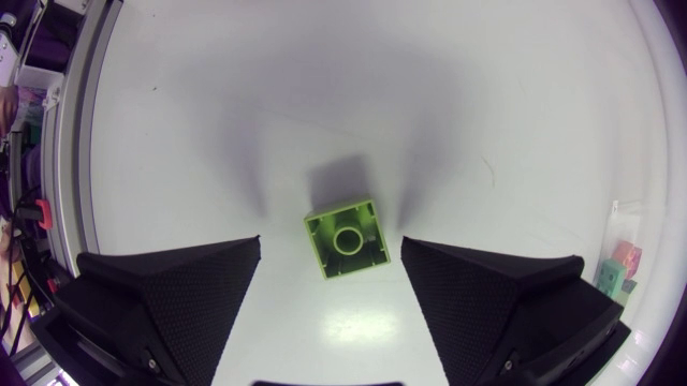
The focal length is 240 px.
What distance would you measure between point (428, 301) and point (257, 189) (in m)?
0.101

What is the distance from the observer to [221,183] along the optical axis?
13.0cm

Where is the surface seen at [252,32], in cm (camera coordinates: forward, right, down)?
(12.3, -4.9, -9.0)

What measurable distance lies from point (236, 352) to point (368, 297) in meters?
0.113

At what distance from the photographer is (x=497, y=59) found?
115mm

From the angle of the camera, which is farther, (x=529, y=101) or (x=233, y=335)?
(x=233, y=335)

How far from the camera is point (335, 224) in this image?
4.49 inches

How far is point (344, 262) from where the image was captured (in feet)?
0.367

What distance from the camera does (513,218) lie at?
12.2cm

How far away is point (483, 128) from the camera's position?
119 mm

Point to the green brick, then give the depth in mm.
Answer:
[346, 236], 112 mm

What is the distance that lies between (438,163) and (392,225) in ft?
0.137

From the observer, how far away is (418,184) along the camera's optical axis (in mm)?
124

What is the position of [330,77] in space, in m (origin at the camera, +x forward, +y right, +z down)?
(0.122, -0.002, -0.055)

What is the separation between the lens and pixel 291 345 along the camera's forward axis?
0.448 ft

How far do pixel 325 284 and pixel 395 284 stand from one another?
0.040 metres
